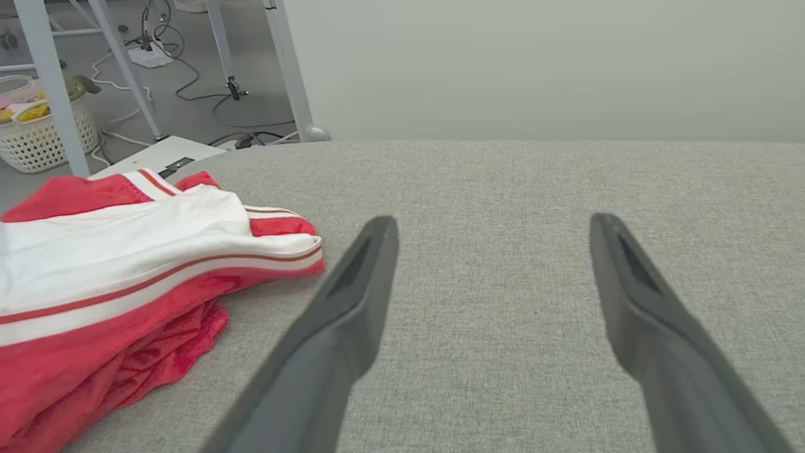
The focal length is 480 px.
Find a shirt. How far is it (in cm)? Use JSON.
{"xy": [107, 293], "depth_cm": 21.1}
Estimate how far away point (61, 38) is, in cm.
186.9
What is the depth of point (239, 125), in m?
1.201
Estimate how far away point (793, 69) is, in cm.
56.5
